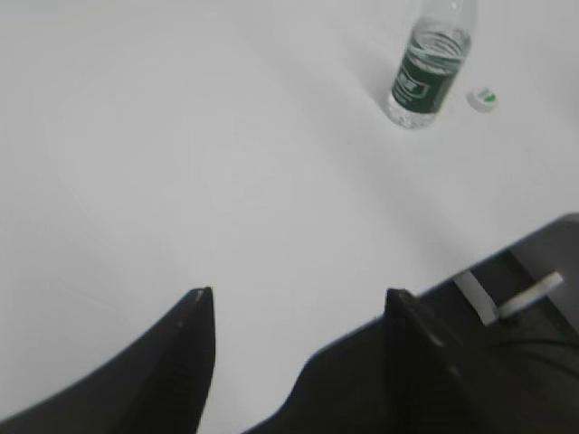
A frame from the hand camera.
- How far back from the lens is pixel (346, 306), in inches? Round it. Just the number.
= 14
- How far back from the lens is pixel (435, 251), in inches? Round it. Just the number.
= 16
- How far back from the lens is pixel (155, 240), in inches? Round it. Just the number.
= 15
- How far back from the lens is pixel (76, 17), in inches? Round it. Just the number.
= 21
- How far back from the lens is pixel (527, 42), in inches? Round it. Just the number.
= 24
- How far back from the lens is pixel (73, 136), in inches? Round it. Just the number.
= 17
- What's the distance from my viewpoint to pixel (33, 212), in inches? Round it. Just the number.
= 15
